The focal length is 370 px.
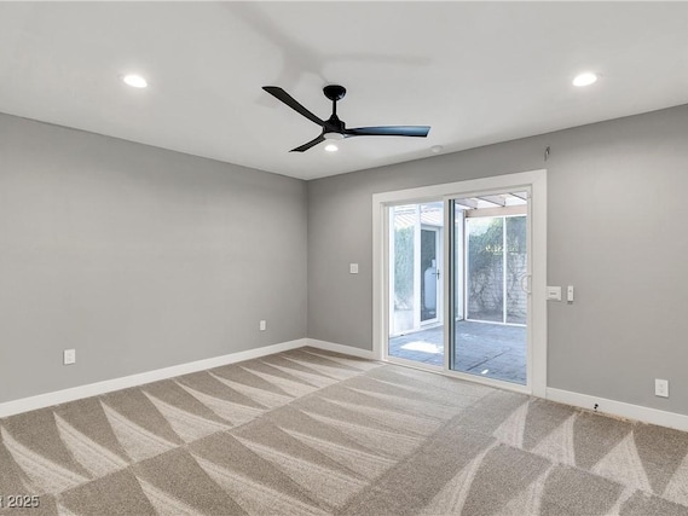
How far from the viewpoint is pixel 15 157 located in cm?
329

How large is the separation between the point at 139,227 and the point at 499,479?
399 cm

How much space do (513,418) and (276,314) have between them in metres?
3.32

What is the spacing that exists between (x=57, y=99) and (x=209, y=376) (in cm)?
295

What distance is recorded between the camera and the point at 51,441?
2745 millimetres

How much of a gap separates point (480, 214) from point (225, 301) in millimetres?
3276

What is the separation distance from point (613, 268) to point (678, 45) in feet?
5.72

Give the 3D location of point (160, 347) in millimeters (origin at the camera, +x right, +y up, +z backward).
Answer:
(-2024, -988, -4160)

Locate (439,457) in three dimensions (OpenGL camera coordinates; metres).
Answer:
(0.65, -1.35, -2.47)

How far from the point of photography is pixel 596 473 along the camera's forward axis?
2.25 m

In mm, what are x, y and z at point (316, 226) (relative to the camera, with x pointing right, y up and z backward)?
(-414, 478, -5626)

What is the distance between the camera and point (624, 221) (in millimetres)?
3069

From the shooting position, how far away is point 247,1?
5.88ft

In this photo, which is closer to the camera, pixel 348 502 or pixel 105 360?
pixel 348 502

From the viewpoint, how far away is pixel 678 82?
97.8 inches

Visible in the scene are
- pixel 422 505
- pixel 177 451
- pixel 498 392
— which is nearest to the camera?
pixel 422 505

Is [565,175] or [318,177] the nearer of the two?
[565,175]

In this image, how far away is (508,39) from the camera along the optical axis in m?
2.06

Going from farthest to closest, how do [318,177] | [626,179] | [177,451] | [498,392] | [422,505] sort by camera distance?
[318,177] > [498,392] > [626,179] > [177,451] > [422,505]

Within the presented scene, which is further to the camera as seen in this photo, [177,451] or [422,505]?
[177,451]

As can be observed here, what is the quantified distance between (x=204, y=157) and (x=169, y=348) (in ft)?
7.49

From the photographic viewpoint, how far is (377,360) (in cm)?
482

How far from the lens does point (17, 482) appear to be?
226 cm
